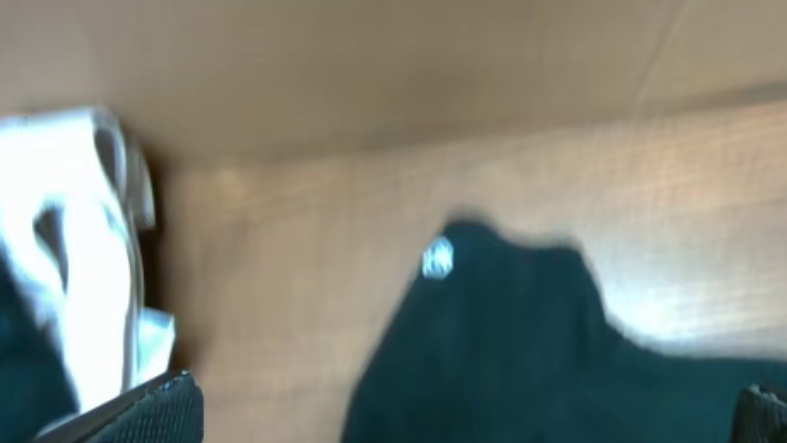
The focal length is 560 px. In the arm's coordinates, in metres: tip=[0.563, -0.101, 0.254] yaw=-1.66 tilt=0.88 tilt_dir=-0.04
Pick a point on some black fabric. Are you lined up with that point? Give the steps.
Black fabric: pixel (520, 413)
Where the gripper would land if lowered straight down: (488, 441)
Error right in the picture ≈ 0.021 m
Error up in the picture ≈ 0.016 m
Picture right, in the arm's axes = (cos(yaw), sin(yaw)) = (cos(-1.66), sin(-1.66)) = (-0.089, -0.996)
Picture up, in the arm's axes = (-sin(yaw), cos(yaw)) = (0.996, -0.089)
Move = error right × picture right + error up × picture up = 0.021 × (-0.089, -0.996) + 0.016 × (0.996, -0.089) = (0.014, -0.022) m
New position = tip + move = (0.563, -0.101) + (0.014, -0.022) = (0.577, -0.123) m
Length of the move = √(0.014² + (-0.022)²) = 0.026 m
Lined up (within 0.02 m)? 0.026 ≥ 0.02, so no
